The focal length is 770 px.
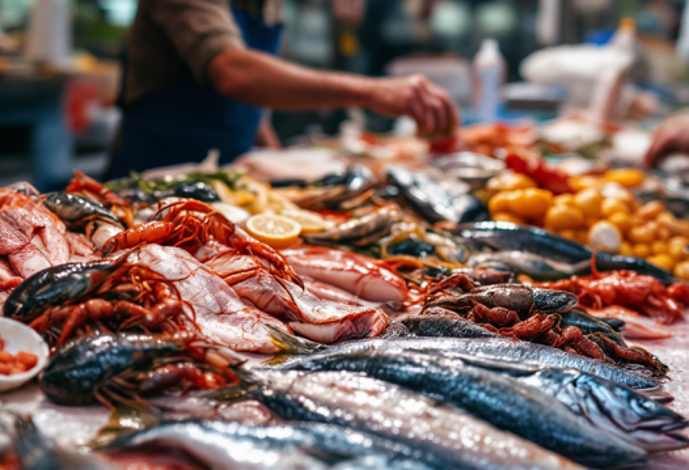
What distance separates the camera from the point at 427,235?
254 centimetres

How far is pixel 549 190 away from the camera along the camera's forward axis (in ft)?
10.7

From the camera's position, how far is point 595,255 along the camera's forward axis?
8.40 feet

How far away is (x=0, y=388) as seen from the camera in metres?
1.48

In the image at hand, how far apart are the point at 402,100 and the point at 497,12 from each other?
10965 mm

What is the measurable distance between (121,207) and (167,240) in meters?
0.44

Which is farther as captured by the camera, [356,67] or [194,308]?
[356,67]

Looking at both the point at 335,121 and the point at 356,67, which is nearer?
the point at 335,121

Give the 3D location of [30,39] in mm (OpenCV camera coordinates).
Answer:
(-3068, -1914, 7542)

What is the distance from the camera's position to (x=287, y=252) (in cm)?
233

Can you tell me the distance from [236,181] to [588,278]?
1.31 meters

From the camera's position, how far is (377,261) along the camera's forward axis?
7.48 feet

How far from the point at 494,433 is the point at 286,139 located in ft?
21.3

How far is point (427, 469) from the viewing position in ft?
3.67

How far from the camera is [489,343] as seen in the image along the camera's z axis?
1667 mm

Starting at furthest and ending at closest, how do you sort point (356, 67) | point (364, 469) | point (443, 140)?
point (356, 67) → point (443, 140) → point (364, 469)

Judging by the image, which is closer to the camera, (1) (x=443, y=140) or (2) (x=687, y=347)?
(2) (x=687, y=347)

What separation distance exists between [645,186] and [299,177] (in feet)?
5.93

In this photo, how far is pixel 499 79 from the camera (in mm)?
5956

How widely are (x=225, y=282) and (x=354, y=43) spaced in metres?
4.79

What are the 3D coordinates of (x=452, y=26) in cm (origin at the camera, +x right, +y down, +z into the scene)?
(195, -377, 1360)

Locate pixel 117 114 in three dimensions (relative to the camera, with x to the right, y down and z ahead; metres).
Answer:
(-2.22, -1.18, 7.53)

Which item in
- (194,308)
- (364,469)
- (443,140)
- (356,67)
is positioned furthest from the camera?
(356,67)
